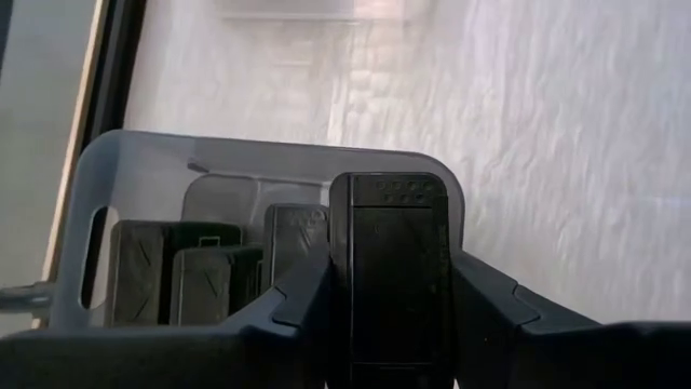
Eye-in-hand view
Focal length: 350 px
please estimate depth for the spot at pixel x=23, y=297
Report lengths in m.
approximately 0.241 m

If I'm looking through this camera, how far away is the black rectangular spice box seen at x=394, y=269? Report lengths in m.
approximately 0.082 m

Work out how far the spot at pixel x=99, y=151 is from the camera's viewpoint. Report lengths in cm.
approximately 18.4 cm

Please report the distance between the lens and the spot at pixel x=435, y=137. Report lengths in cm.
approximately 23.9 cm

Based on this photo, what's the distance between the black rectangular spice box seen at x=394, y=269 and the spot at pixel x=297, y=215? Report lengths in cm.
approximately 8.5 cm

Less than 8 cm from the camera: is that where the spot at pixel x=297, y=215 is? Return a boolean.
false

